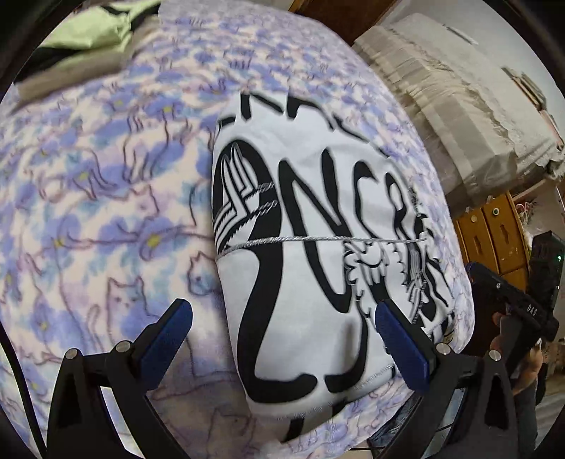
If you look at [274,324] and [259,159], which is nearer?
[274,324]

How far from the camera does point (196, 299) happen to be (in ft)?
0.545

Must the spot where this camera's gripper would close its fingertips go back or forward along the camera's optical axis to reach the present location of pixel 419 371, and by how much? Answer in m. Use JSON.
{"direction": "back", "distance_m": 0.073}

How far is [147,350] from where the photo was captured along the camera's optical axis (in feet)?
0.202

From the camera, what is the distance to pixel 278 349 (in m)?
0.117

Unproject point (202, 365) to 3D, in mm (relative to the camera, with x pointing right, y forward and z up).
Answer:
(-65, 148, -103)

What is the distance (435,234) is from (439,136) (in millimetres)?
803

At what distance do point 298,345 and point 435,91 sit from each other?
1291 millimetres

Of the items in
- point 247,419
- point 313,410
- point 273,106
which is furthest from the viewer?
point 273,106

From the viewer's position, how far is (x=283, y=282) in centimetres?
13.0

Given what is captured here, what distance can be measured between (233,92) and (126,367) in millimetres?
335

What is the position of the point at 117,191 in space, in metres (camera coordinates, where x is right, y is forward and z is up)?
(-0.158, 0.162, 0.047)

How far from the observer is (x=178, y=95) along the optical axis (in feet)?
0.741

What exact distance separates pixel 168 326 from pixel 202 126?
234 mm

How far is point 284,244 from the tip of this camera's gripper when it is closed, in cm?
3.3

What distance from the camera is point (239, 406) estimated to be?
14.6 centimetres

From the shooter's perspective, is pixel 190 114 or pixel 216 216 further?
pixel 190 114

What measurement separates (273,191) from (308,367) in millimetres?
120

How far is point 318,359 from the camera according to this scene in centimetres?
12.0

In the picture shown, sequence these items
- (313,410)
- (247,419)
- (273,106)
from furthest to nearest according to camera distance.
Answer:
1. (273,106)
2. (247,419)
3. (313,410)

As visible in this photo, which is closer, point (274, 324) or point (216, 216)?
point (274, 324)

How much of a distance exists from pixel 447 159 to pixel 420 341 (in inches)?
42.51

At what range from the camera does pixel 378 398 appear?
194 millimetres

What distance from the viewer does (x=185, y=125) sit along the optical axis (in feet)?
0.714

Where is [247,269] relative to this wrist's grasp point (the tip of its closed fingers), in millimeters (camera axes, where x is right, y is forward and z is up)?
(-21, 1, 17)

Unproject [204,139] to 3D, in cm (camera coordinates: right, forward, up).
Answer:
(-8.9, 22.3, 11.6)

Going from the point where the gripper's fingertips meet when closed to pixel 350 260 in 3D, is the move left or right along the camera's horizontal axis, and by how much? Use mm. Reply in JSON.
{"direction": "right", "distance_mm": 53}
